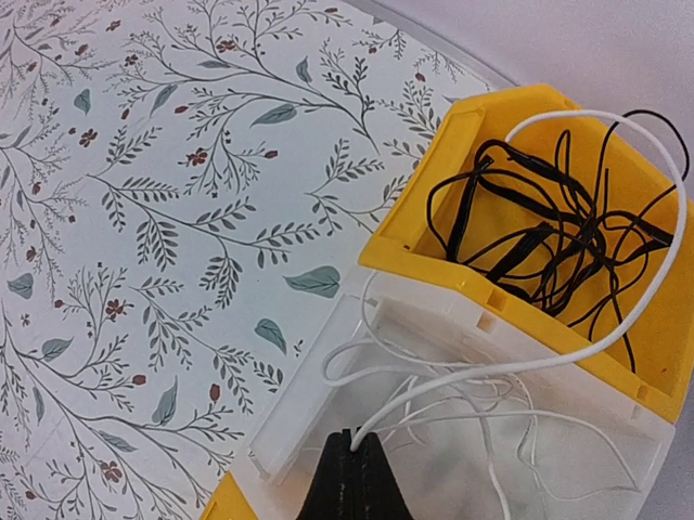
Prompt: For this image, is the surface at (239, 173) less than 10 cm away from the camera? Reply YES or NO.
Response: NO

Prompt: Next: the surface at (54, 303) or the surface at (342, 312), which is closer to the camera?
Response: surface at (342, 312)

Prompt: Which sits closer to the camera, the surface at (453, 125) or the surface at (275, 108), in this frame?
Response: surface at (453, 125)

Prompt: Could you estimate how far the surface at (60, 160) is from the camera? I need it in cm. Just the number.
Response: 23

Prompt: What is the depth value of the surface at (373, 61)? I need it in cm. Just the number.
Response: 25

